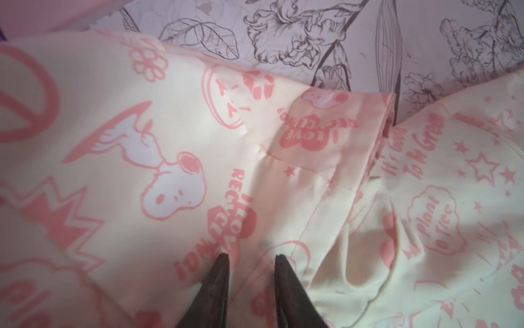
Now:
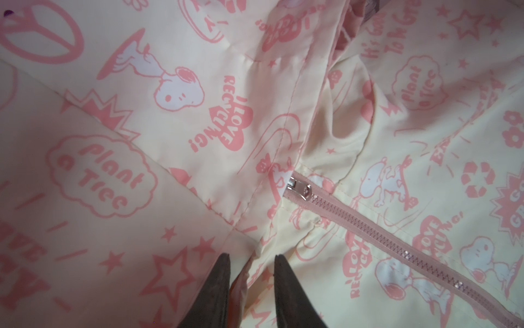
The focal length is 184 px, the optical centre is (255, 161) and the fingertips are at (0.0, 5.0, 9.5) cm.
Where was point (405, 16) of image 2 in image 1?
[425, 140]
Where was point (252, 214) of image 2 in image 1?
out of view
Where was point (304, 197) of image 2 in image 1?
out of view
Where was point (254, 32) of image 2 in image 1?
[274, 121]
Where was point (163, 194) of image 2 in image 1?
out of view
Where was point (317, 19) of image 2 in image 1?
[347, 135]
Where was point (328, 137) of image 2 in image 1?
[339, 279]
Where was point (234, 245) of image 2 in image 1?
out of view
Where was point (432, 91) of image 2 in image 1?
[448, 229]
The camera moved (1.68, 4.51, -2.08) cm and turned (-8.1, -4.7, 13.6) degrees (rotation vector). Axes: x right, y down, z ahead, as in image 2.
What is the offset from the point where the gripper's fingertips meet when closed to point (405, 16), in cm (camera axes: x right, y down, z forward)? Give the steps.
Same point in image 1: (425, 140)
Lens distortion: small, but non-square pixels can throw off triangulation
Estimated depth ≈ 15.8 cm
Right of the camera ≈ 13.0 cm
Down from the camera ≈ -11.7 cm
From the fingertips = (right, down, depth) − fingertips = (13.0, -11.7, 15.8) − (0.0, 5.0, 9.5) = (13.0, -16.7, 6.3) cm
Would the fingertips close on that exact spot? no
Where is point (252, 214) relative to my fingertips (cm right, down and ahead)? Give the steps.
Same point in image 1: out of view, so can't triangulate
Estimated depth ≈ 10.7 cm
Right of the camera ≈ -0.1 cm
Down from the camera ≈ 2.9 cm
From the fingertips = (right, down, depth) − fingertips = (-0.1, 2.9, 10.7) − (0.0, 5.0, 9.5) = (-0.1, -2.1, 1.2) cm
Would the fingertips close on that exact spot? no
